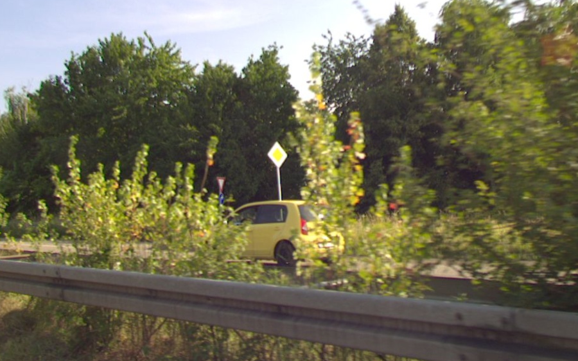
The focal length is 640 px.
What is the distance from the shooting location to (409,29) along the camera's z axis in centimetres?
300

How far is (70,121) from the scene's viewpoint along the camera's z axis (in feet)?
145

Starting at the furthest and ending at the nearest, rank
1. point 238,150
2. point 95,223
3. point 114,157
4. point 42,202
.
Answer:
point 114,157
point 238,150
point 95,223
point 42,202

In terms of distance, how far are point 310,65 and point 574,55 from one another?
1.47m

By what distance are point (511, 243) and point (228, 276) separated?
941cm

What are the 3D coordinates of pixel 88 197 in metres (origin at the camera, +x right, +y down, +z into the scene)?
(-1.78, 0.15, 5.75)

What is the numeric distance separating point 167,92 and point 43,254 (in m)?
35.8

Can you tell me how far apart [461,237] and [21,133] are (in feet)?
160

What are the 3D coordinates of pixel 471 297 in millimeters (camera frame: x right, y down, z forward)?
(1065, 665, 3682)

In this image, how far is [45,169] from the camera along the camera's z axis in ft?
16.9

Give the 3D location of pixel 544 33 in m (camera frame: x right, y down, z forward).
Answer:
(1.04, -0.58, 2.61)

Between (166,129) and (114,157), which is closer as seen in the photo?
(166,129)

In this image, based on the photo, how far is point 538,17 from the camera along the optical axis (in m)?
2.63

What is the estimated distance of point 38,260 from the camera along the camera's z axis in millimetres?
7028

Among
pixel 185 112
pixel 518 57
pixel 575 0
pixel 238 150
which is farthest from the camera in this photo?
pixel 185 112

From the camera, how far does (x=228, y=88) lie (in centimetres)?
3863

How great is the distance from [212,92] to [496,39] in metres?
35.6

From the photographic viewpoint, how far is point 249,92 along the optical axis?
37.7 meters

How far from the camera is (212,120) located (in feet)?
122

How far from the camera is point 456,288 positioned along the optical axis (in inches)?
148

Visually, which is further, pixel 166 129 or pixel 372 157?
pixel 166 129

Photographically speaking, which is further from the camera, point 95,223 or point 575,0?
point 95,223

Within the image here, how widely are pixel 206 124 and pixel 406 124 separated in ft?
38.9
